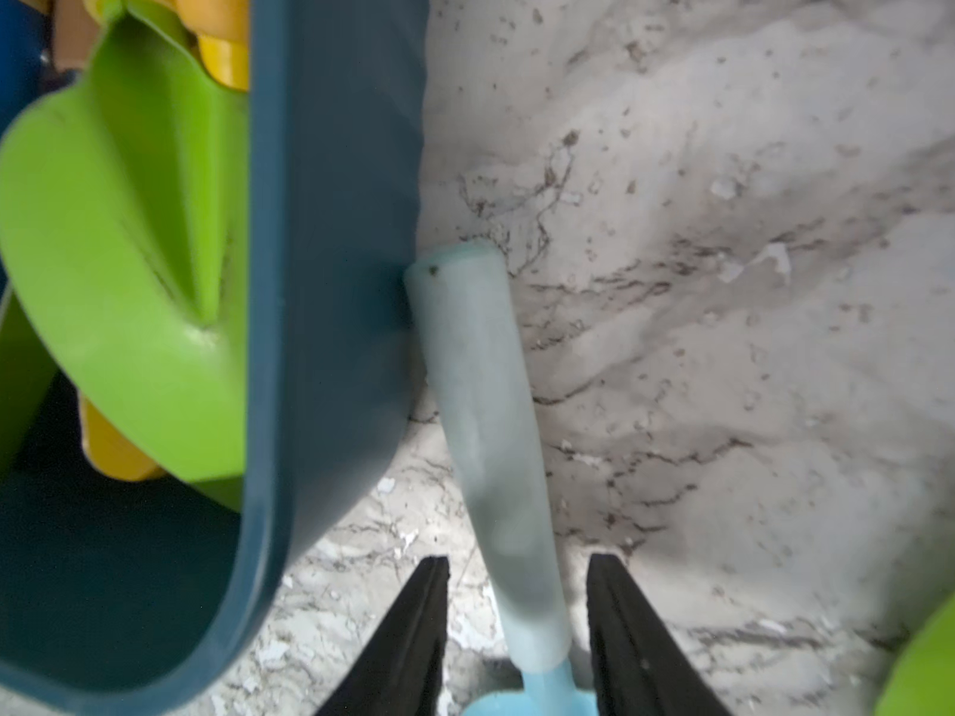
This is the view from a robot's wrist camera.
Determine the axial distance between the fingertips and the lime-green plastic shovel at pixel (120, 237).
A) 36 mm
B) 151 mm
C) 18 mm
D) 74 mm
=> C
Sideways adjustment for the lime-green plastic shovel at pixel (120, 237)?
A) right 78 mm
B) left 78 mm
=> B
tell me up or down in the wrist image to point at the lime-green plastic shovel at pixel (120, 237)
A) up
B) down
=> A
